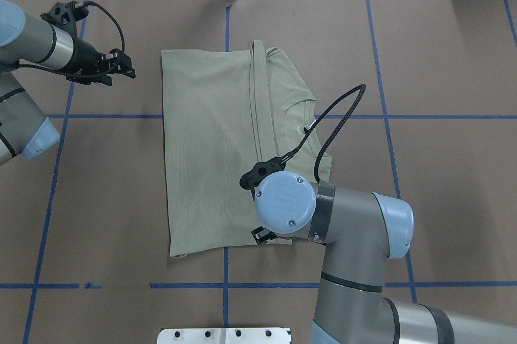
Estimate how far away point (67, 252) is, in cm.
77.7
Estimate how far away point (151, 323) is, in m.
0.73
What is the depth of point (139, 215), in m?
0.81
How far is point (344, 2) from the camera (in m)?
1.03
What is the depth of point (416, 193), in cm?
83.0
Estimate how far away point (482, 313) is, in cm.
74.1
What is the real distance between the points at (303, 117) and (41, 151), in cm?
58.1
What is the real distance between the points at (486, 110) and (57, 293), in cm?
110.0
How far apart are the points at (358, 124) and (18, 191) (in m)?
0.83
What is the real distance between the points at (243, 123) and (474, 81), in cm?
61.9
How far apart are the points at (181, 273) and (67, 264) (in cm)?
24.6
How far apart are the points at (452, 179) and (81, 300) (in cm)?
87.6
